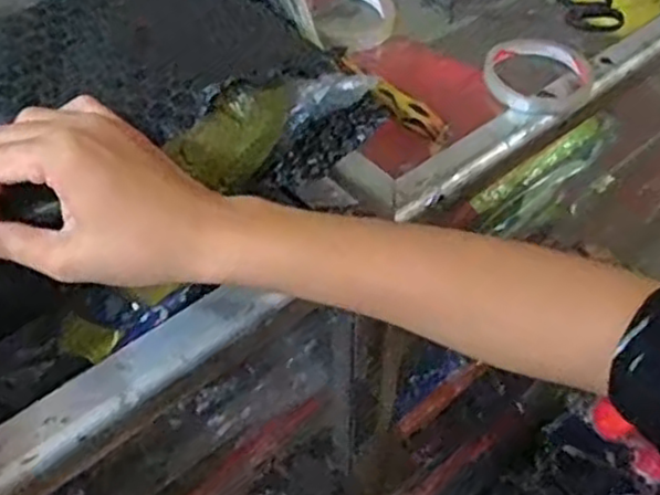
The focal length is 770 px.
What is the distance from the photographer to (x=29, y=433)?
1.276ft

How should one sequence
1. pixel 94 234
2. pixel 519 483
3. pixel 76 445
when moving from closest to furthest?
pixel 94 234, pixel 76 445, pixel 519 483

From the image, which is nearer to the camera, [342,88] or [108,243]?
[108,243]

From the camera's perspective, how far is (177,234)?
353mm

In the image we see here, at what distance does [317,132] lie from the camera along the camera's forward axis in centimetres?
47.4

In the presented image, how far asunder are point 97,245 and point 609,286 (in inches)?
9.71

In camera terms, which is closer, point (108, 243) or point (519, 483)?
point (108, 243)

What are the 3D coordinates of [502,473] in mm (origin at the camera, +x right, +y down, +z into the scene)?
(277, 359, 1233)

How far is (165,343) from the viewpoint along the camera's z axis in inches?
16.49

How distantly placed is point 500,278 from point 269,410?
0.861 feet

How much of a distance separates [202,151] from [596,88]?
0.345m

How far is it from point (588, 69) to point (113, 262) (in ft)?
1.419

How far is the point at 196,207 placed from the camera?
357 millimetres

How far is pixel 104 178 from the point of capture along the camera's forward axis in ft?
1.132

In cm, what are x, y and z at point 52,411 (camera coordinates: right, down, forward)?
(-13.6, 8.0, 39.7)

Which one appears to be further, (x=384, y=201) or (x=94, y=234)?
(x=384, y=201)

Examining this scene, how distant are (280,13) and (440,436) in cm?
85.3

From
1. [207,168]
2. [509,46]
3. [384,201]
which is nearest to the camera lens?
[207,168]

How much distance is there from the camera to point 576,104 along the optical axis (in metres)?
0.597

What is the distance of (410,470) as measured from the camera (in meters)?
1.258

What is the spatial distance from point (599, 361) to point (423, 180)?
20.1 centimetres

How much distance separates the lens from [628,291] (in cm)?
38.0

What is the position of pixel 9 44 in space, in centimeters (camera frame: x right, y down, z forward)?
(-18.1, -11.6, 44.6)
